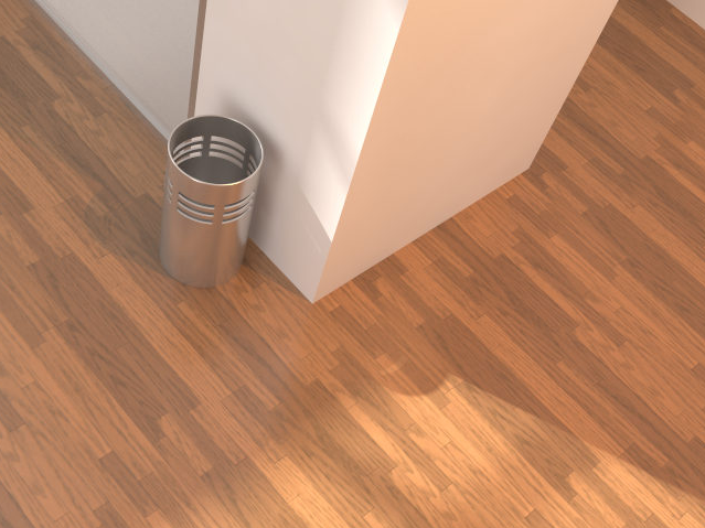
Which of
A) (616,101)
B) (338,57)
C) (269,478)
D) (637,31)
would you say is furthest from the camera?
(637,31)

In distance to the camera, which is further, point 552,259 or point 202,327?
point 552,259

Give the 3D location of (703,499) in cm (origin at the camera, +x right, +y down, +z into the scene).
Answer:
(99, 66, 275)

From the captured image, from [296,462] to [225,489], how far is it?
0.20 meters

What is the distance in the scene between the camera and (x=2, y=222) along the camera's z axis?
281 cm

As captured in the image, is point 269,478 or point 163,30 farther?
point 163,30

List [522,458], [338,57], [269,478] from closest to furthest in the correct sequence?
[338,57], [269,478], [522,458]

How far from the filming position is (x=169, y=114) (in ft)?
9.92

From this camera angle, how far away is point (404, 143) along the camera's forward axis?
2511 millimetres

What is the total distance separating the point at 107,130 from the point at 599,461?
1801mm

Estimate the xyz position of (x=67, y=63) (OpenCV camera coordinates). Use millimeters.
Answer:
(-938, -660, 3239)

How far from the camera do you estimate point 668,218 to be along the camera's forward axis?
3.40 metres

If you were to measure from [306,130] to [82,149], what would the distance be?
90cm

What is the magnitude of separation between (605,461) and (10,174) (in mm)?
1928

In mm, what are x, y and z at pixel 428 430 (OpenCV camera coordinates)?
(211, 462, 2695)

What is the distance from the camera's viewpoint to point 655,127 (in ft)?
12.1

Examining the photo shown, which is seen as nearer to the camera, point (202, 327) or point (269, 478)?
point (269, 478)

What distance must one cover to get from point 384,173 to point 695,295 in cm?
126

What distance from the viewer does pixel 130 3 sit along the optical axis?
289cm

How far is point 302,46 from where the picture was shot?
7.69 feet

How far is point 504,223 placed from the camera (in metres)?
3.23

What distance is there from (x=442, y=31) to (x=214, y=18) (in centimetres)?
67

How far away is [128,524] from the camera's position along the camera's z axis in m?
2.35
